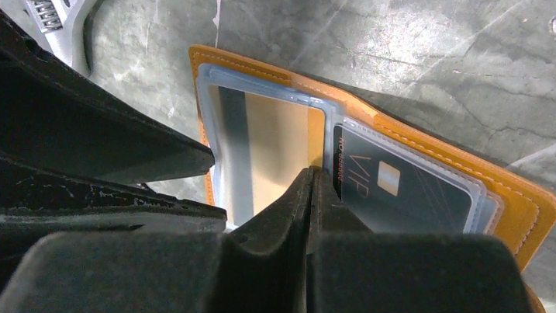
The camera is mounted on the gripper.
is the orange card holder at (528, 209) left of the jaws
no
Determine whether the black VIP credit card at (412, 190) is positioned to the right of the gripper in the frame.
yes
Estimate how far from the lens the black VIP credit card at (412, 190) is. [centimetres]
That's 11.3 centimeters.
